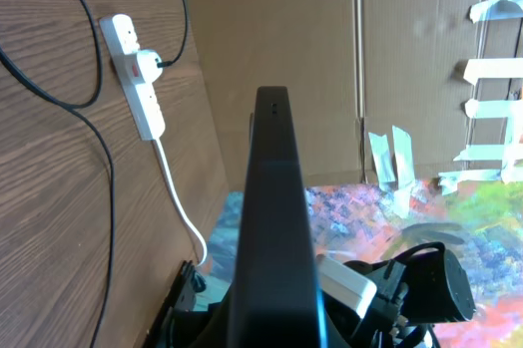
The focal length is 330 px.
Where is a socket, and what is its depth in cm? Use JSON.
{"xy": [118, 27], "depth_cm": 49.7}
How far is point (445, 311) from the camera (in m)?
0.248
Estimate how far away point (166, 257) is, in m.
0.631
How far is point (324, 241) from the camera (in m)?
1.167
